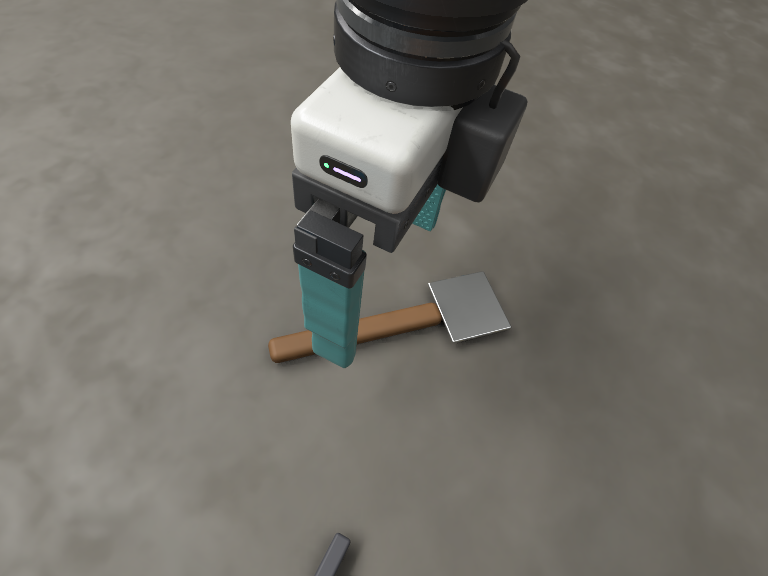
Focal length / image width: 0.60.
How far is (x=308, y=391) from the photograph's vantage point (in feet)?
1.064

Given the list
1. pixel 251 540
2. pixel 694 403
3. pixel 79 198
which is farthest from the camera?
pixel 79 198

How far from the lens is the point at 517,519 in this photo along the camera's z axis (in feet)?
0.963

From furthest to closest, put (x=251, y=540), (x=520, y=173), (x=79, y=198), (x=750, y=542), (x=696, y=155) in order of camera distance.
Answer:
1. (x=696, y=155)
2. (x=520, y=173)
3. (x=79, y=198)
4. (x=750, y=542)
5. (x=251, y=540)

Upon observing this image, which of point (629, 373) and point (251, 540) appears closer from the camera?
point (251, 540)

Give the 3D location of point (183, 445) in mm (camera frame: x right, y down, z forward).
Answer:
(-127, 100, 297)

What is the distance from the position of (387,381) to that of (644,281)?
0.806 feet

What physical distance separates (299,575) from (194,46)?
529 mm

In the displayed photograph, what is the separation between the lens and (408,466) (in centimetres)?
30.4

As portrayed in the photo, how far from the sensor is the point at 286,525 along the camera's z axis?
0.915ft

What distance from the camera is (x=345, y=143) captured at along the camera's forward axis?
15.4cm

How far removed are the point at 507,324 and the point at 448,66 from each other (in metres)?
0.243

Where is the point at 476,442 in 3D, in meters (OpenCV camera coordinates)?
(0.062, 0.104, 0.317)

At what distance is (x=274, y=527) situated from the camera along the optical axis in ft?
0.911

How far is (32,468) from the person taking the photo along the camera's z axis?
282 millimetres

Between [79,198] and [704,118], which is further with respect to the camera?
[704,118]

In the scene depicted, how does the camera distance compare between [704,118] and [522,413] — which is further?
[704,118]

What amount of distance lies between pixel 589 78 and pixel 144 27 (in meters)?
0.524

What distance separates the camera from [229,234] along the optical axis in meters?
0.389

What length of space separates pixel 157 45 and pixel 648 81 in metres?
0.579

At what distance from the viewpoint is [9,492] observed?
0.274m

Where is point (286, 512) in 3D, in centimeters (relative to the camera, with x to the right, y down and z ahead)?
(-5.9, 13.5, 28.3)

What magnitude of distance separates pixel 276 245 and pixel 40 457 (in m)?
0.210
